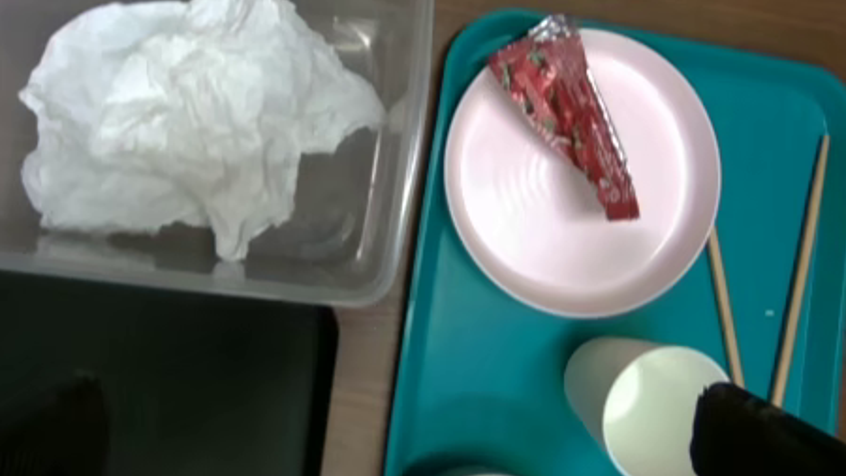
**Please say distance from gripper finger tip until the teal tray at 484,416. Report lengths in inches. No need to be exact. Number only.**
13

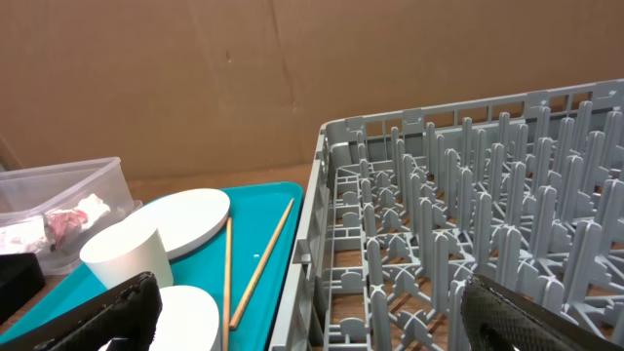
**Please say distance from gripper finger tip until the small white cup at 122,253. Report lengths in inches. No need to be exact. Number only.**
11

